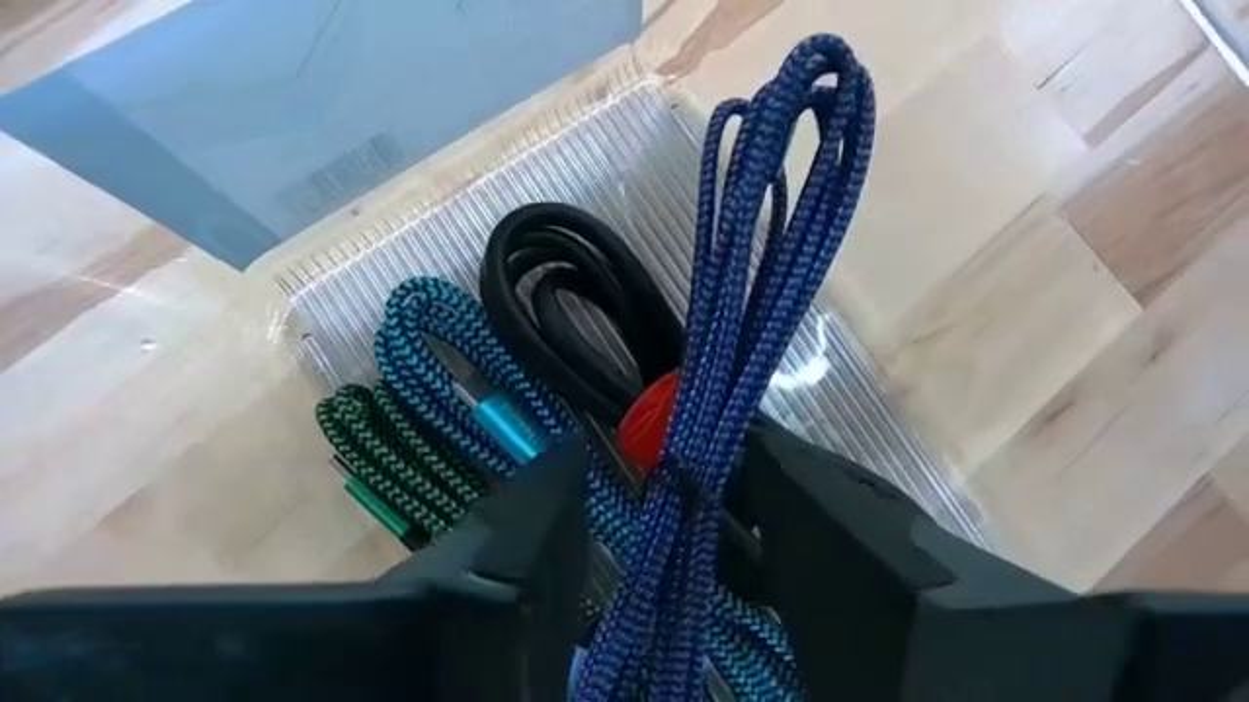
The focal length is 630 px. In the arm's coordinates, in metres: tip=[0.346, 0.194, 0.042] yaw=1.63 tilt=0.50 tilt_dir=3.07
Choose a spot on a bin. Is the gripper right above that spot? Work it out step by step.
Bin: pixel (857, 390)
Where the gripper would land: (687, 466)
Gap right in the image ~ 0.053 m
Gap up in the image ~ 0.018 m
Image right, in the arm's axes = (cos(yaw), sin(yaw)) = (cos(1.63), sin(1.63)) = (-0.059, 0.998)
Image up, in the arm's axes = (-sin(yaw), cos(yaw)) = (-0.998, -0.059)
Move = gap right * image right + gap up * image up = 0.053 * (-0.059, 0.998) + 0.018 * (-0.998, -0.059) = (-0.021, 0.052) m
Target = tip + move = (0.346, 0.194) + (-0.021, 0.052) = (0.325, 0.246) m
Distance to move = sqrt((-0.021)**2 + 0.052**2) = 0.056 m
Lined up (within 0.02 m)? 0.056 >= 0.02, so no
